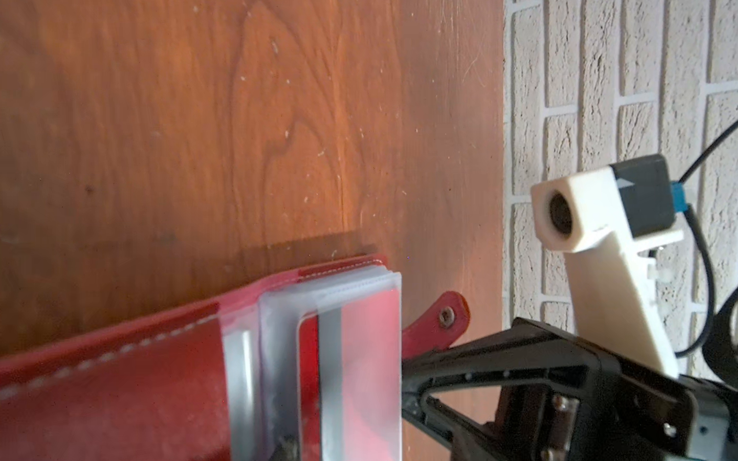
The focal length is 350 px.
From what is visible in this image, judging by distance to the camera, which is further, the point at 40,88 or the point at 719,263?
the point at 719,263

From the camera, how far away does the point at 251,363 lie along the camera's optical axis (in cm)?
8.8

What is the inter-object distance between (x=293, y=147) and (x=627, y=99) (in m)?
0.553

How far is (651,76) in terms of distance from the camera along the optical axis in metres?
0.471

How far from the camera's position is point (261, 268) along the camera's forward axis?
102 mm

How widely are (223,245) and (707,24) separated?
628 mm

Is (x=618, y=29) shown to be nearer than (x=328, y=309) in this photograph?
No

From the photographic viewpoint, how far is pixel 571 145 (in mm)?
522

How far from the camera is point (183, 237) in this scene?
82mm

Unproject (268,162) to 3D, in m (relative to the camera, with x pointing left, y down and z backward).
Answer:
(0.029, -0.018, -0.106)

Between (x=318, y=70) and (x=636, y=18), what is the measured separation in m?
0.555

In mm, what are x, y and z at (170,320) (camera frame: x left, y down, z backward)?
(43, 18, -76)

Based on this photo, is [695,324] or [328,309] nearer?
[328,309]

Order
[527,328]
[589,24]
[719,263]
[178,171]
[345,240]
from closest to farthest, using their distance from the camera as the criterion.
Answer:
1. [178,171]
2. [345,240]
3. [527,328]
4. [719,263]
5. [589,24]

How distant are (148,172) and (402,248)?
136mm

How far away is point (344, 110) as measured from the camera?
0.142 m

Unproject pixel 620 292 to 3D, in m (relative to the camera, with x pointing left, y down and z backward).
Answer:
(-0.108, 0.025, -0.146)

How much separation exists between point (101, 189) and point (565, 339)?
169mm

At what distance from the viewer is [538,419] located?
0.142m

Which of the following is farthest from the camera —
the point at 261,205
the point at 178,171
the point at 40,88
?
the point at 261,205

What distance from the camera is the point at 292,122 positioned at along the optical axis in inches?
4.51

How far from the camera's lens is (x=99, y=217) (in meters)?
0.067
